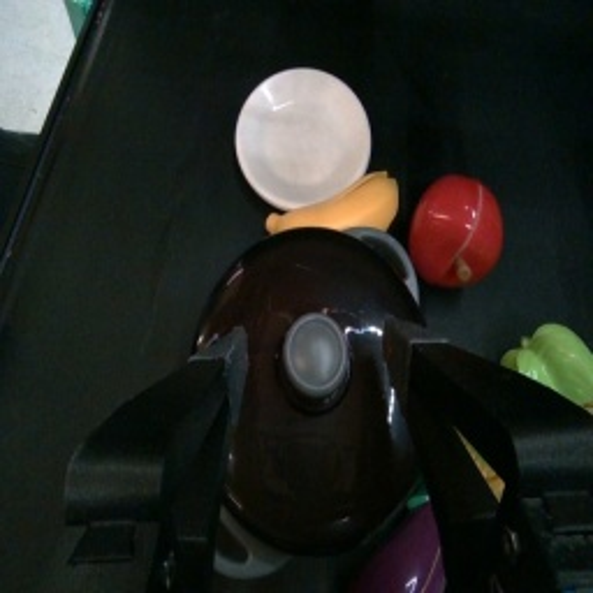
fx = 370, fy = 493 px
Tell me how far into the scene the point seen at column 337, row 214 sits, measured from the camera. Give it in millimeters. 234 millimeters.
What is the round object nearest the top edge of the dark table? A pale plate or shallow bowl
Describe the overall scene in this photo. A black gripper reaches over a dark tabletop, with its fingers on either side of a dark, glossy lid with a grey knob. Around it are a pale round dish and several shiny, toy-like fruits and vegetables in yellow, red, green and purple. A patch of light floor shows past the table's edge.
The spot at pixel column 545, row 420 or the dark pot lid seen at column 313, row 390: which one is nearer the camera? The spot at pixel column 545, row 420.
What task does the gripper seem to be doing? It seems to be grasping or placing a lid on a pot.
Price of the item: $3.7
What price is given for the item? The price given is $3.7.
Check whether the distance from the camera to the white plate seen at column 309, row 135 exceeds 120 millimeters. Yep.
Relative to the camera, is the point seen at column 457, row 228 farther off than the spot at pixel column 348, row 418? Yep.
